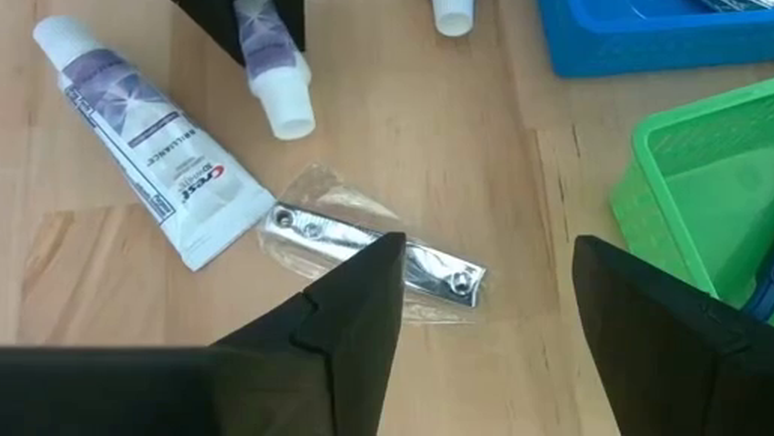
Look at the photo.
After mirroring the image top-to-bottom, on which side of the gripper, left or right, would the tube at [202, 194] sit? left
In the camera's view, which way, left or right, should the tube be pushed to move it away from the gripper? left
